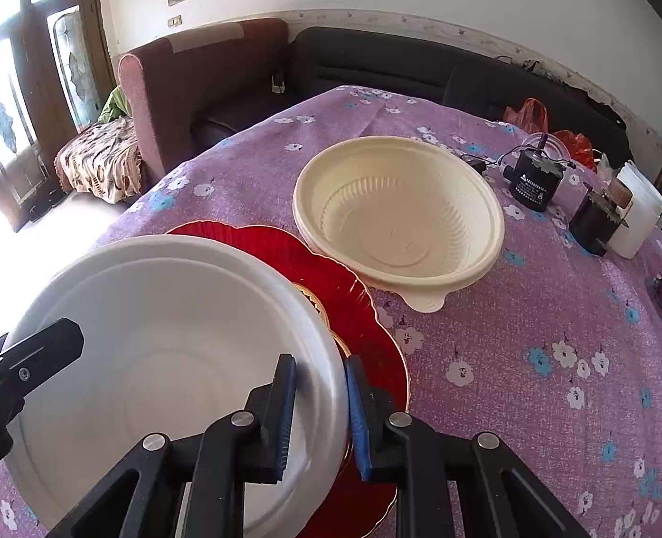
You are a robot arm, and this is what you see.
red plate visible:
Yes
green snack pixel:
Not in this picture
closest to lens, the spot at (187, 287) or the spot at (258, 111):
The spot at (187, 287)
